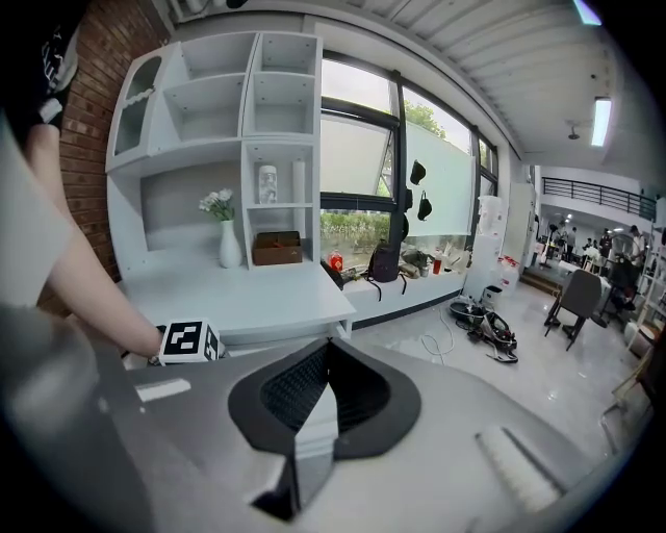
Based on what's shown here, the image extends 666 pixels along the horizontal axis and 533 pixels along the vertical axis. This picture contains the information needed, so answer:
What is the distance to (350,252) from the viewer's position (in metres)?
1.508

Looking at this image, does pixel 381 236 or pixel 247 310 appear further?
pixel 381 236

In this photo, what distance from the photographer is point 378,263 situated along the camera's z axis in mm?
1327

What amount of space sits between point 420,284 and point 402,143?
52.24 inches

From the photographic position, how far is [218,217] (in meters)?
0.529

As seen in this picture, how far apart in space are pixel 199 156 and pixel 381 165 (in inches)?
54.87

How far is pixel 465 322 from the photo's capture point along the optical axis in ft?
3.777

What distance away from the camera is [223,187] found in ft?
2.234

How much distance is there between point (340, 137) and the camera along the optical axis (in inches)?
44.03

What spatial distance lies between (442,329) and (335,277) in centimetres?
106.9

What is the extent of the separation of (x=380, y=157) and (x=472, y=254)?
5.007 ft

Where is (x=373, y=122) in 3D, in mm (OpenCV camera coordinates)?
(365, -1232, 1083)

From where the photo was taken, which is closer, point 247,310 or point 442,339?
point 247,310

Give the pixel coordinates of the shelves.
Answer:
(207, 113)

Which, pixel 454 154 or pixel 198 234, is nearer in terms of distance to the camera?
pixel 198 234

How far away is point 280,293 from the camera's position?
438 millimetres

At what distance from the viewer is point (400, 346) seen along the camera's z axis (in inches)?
42.38

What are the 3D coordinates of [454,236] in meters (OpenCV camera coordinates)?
(1.724, -0.367, 1.868)
